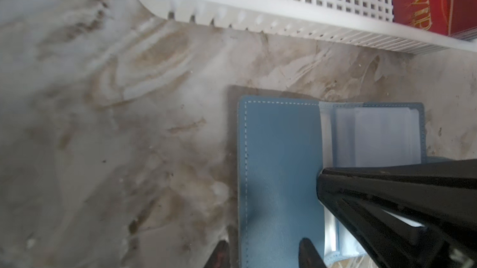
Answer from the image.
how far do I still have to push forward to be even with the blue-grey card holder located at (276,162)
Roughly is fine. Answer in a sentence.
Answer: Measured along the approach axis, the fingertips are short of the blue-grey card holder located at (276,162) by 4 centimeters.
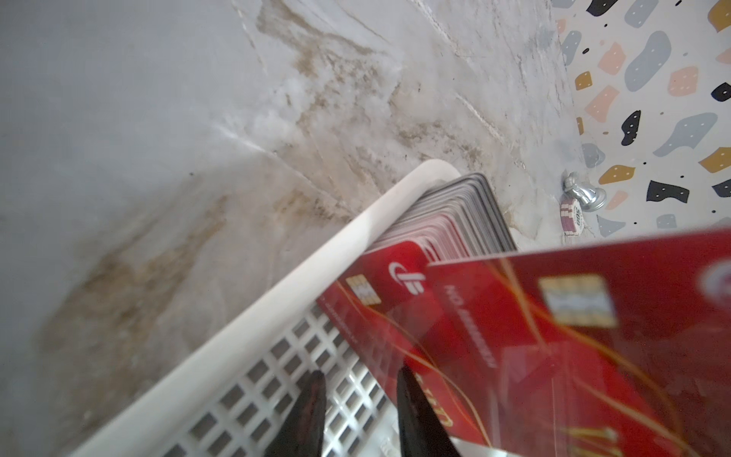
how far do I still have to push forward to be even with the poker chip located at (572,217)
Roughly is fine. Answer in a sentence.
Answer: Measured along the approach axis, the fingertips are short of the poker chip located at (572,217) by 19 centimeters.
